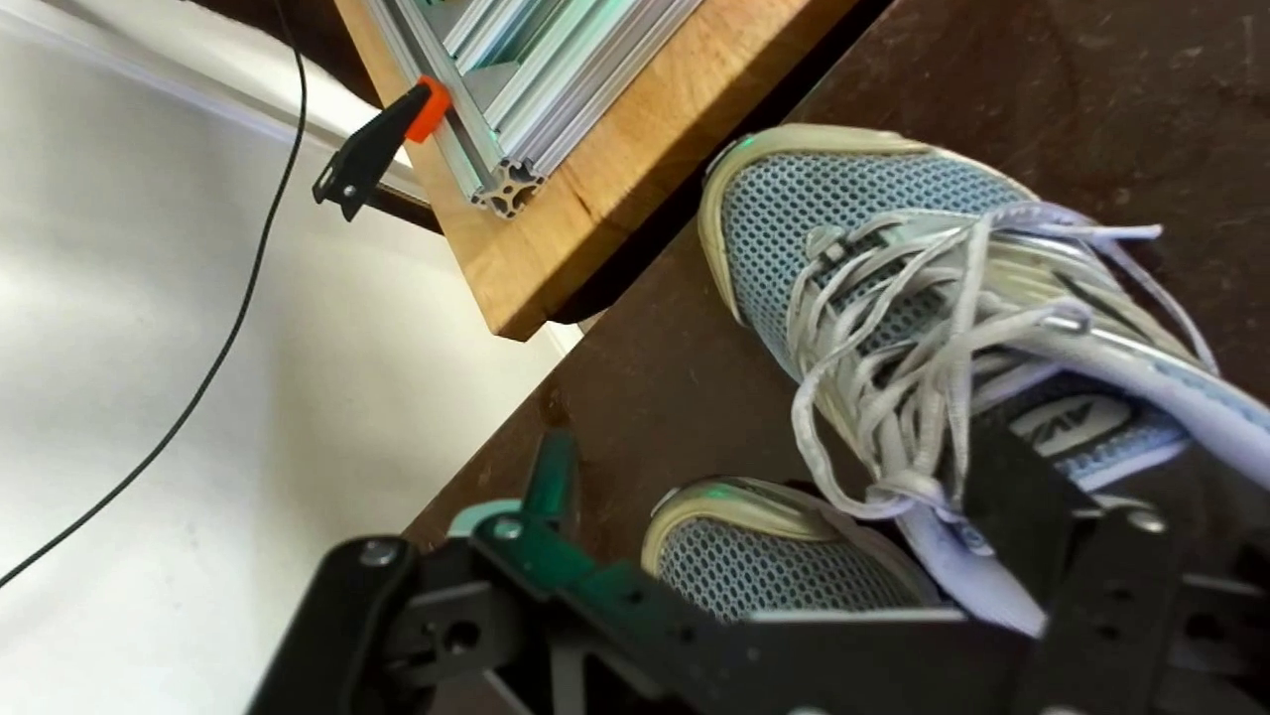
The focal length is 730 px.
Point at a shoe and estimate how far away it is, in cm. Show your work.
Location: (756, 549)
Edges: (643, 549), (899, 549)
Size in pixels = 899 − 643 = 256 px
True size ≈ 9.5 cm
Distance = focal length × true size / size in pixels = 730 × 9.5 / 256 = 27.1 cm
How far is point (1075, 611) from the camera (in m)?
0.088
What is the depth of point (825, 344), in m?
0.224
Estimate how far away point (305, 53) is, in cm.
122.4
